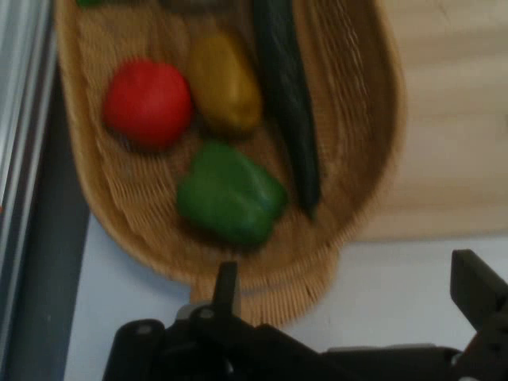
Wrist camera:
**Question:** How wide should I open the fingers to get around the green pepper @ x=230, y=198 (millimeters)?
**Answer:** 82 millimeters

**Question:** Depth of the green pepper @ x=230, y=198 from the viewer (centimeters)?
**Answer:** 37 centimeters

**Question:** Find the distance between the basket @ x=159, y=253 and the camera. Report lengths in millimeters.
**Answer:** 403 millimeters

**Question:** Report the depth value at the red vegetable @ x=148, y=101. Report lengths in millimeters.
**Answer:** 395 millimeters

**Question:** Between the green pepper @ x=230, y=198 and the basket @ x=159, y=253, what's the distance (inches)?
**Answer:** 3 inches

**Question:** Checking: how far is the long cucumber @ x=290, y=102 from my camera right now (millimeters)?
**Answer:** 385 millimeters

